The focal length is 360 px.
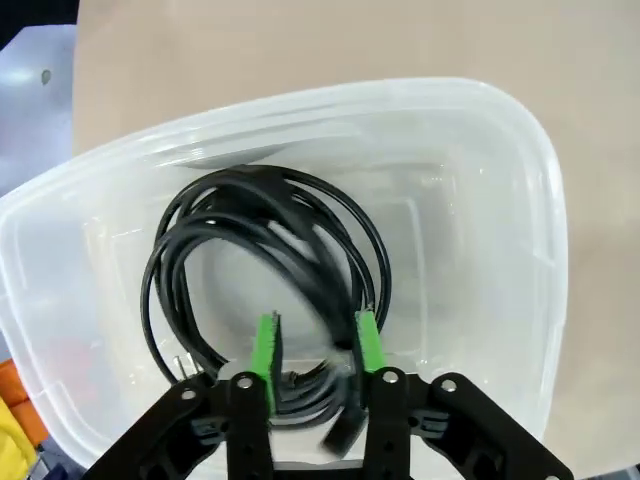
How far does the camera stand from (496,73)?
0.194 metres

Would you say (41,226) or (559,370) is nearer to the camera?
(41,226)

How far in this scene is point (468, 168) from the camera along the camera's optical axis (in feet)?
0.699

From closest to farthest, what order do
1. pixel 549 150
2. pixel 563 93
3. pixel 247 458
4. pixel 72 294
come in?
pixel 247 458 → pixel 549 150 → pixel 563 93 → pixel 72 294

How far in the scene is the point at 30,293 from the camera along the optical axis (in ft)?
0.679

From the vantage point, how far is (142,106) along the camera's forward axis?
24.6 cm

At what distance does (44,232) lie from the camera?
0.213m

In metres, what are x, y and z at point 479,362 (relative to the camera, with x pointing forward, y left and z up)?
(0.242, -0.118, -0.086)

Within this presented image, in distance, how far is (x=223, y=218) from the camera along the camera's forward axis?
0.182 meters

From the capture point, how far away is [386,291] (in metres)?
0.220

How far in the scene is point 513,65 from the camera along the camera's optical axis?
0.190 meters

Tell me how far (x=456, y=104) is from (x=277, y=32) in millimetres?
160

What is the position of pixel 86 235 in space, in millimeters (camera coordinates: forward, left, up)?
(262, 196, 9)

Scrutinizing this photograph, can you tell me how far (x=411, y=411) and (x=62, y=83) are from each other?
1837mm

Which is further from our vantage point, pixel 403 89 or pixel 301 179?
pixel 301 179

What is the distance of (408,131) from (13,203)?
0.249 meters

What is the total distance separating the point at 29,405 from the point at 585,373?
4.599 feet
